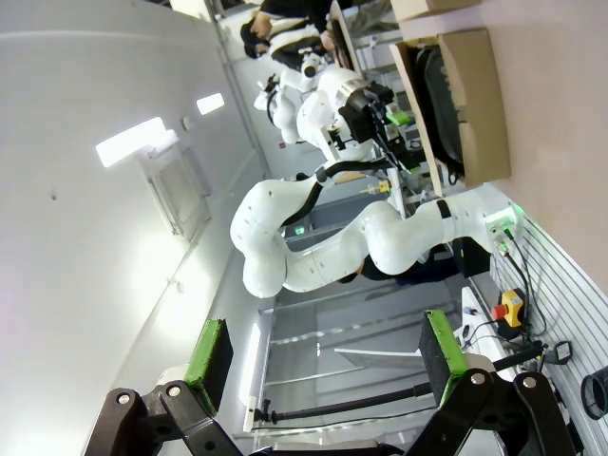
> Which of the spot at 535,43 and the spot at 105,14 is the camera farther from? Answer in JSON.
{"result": "spot at 105,14"}
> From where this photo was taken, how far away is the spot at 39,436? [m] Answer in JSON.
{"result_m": 1.1}
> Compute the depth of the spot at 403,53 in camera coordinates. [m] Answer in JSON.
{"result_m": 0.6}
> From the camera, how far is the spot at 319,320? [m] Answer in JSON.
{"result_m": 4.1}
